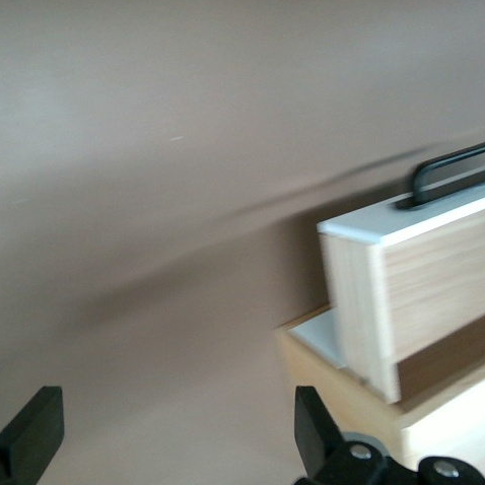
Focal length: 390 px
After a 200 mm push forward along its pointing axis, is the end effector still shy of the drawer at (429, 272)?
yep
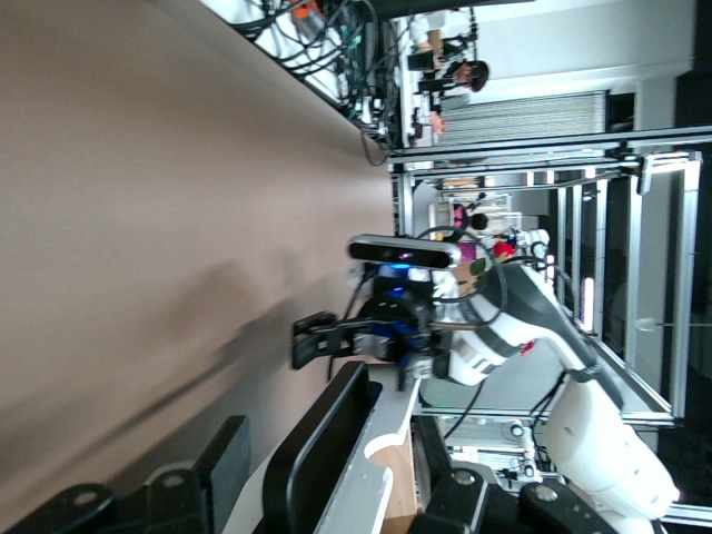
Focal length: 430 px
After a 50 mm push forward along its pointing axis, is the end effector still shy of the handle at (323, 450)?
yep
